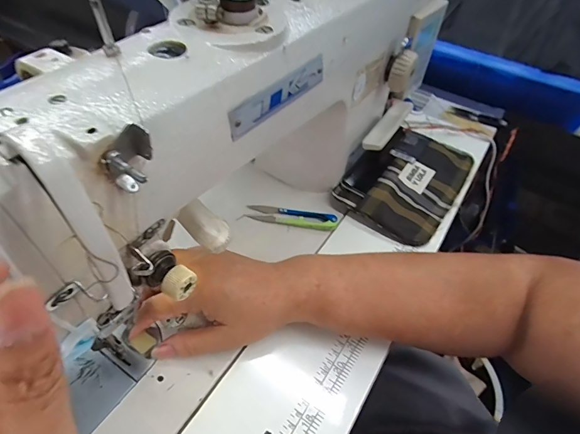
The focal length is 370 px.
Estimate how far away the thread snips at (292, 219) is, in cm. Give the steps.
Edges: (245, 214), (337, 225)
Actual size ≈ 10.5 cm
Apparent size = √((337 - 245)² + (225 - 214)²) = 93 px
Distance from the camera = focal length × actual size / apparent size = 370 × 10.5 / 93 = 41.8 cm
